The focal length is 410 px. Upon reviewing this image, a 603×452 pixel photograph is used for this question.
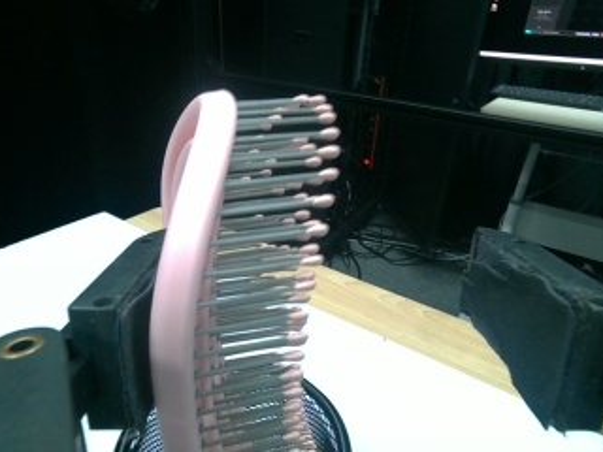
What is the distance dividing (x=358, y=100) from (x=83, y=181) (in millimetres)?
830

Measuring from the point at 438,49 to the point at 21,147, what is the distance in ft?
4.478

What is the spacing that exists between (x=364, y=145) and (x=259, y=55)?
73.5 centimetres

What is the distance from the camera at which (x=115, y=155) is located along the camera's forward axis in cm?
125.7

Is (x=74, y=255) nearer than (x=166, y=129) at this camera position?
Yes

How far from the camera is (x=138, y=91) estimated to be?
4.108 feet

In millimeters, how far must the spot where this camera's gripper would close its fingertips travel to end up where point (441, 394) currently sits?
252

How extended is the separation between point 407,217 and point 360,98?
3.027 feet

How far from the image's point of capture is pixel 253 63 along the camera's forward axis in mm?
1409

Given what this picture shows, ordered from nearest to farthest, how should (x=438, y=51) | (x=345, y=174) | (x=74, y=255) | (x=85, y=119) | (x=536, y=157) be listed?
(x=74, y=255)
(x=85, y=119)
(x=536, y=157)
(x=438, y=51)
(x=345, y=174)

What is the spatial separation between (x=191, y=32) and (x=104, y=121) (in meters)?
0.370

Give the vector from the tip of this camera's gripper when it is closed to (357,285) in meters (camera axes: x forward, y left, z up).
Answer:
(0.352, -0.056, -0.060)

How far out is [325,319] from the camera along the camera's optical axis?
0.378 m

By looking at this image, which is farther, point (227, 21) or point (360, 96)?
point (227, 21)

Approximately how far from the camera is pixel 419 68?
1.616 m

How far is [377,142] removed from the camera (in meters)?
1.990

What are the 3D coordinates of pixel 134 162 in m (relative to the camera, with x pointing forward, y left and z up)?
(1.316, 0.542, 0.205)

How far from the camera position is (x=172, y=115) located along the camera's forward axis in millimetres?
1381

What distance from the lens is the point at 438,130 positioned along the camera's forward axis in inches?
61.26

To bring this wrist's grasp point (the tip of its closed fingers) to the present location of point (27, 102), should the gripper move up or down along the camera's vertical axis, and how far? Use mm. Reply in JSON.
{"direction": "up", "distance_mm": 319}

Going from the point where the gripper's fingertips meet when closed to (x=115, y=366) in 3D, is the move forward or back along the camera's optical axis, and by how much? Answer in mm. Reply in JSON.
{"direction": "back", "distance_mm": 48}

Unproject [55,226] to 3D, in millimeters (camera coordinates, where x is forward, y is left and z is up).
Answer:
(1171, 717, -3)

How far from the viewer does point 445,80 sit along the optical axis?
1428mm

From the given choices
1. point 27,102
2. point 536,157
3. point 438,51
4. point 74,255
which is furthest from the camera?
point 438,51

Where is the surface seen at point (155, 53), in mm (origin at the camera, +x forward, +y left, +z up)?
(1255, 453, 535)

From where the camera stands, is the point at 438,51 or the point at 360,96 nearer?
the point at 360,96

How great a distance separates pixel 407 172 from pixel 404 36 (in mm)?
565
